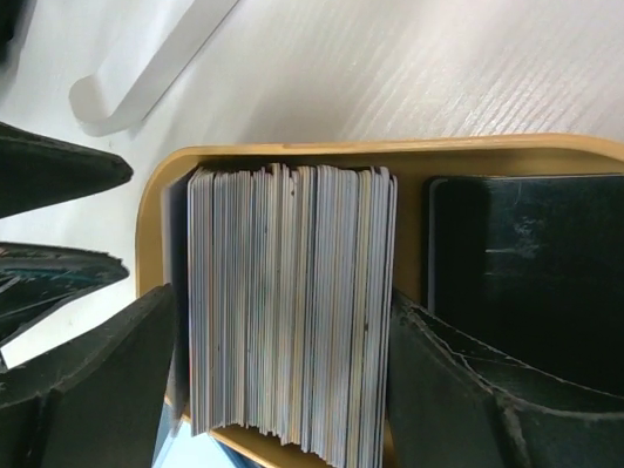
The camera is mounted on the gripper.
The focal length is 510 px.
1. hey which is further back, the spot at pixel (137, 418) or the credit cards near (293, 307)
credit cards near (293, 307)
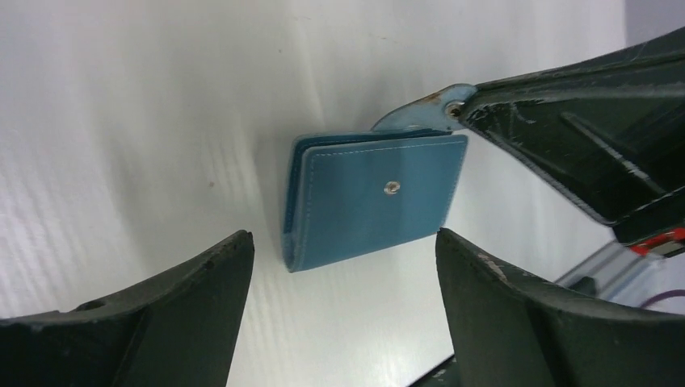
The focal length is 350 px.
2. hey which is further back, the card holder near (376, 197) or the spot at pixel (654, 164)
card holder near (376, 197)
